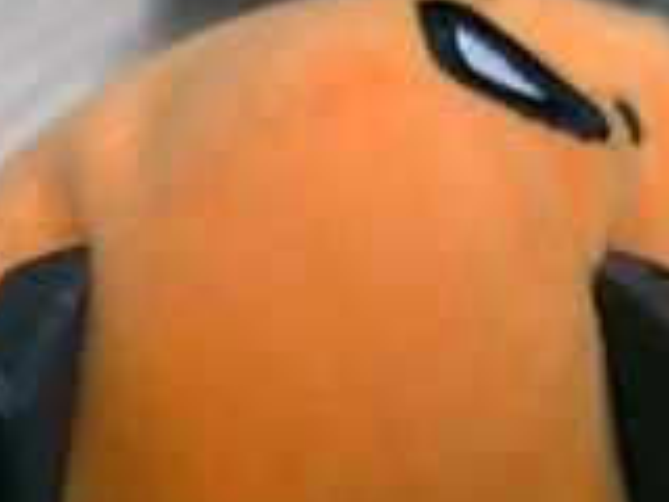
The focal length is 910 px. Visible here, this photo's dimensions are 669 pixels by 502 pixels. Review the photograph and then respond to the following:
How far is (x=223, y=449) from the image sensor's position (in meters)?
0.088

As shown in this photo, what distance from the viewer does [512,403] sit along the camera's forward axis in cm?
8.9

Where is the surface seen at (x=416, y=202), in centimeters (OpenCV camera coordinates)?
(0.8, -0.5, 9.2)

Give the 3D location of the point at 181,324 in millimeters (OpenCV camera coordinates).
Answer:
(-15, 7, 90)

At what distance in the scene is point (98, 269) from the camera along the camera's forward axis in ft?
0.310

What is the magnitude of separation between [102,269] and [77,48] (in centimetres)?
18.3

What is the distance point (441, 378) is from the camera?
88 mm

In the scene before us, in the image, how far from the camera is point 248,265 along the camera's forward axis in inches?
3.59

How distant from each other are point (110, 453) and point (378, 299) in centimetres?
3.1

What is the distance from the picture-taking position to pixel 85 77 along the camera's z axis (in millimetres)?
250

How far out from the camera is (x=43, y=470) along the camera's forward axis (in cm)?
7.5

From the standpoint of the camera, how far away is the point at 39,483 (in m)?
0.074

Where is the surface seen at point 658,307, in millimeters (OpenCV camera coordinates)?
(30, 5, 89)

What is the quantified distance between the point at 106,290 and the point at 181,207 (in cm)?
1.2

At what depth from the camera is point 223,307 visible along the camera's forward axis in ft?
0.296

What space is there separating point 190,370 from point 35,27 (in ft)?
0.676

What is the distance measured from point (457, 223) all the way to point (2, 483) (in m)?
0.049
